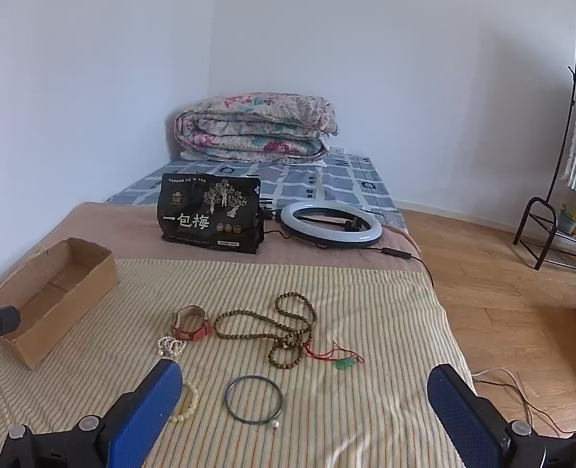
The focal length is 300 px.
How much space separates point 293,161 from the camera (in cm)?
134.0

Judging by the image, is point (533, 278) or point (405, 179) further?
point (405, 179)

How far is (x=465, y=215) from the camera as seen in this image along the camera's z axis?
1.795m

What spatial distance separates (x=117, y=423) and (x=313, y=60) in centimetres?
181.5

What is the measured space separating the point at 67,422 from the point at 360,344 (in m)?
0.425

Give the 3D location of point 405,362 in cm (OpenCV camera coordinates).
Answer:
(16.6, 17.9, 36.9)

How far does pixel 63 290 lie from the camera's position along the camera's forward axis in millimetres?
442

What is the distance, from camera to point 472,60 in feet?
4.376

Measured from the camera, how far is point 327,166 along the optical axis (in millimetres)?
1392

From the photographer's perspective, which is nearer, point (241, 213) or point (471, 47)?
point (241, 213)

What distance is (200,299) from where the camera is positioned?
1.537 feet

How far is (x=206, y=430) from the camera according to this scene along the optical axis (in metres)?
0.268

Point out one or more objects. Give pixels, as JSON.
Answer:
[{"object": "ring light", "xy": [330, 224]}, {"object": "thin dark bangle", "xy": [252, 398]}]

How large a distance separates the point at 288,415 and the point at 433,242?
4.631ft

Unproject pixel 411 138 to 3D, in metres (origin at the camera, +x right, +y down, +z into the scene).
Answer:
(0.740, -0.604, 1.643)

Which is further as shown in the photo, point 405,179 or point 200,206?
point 405,179

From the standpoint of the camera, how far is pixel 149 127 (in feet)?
3.709

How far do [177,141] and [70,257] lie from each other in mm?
1038
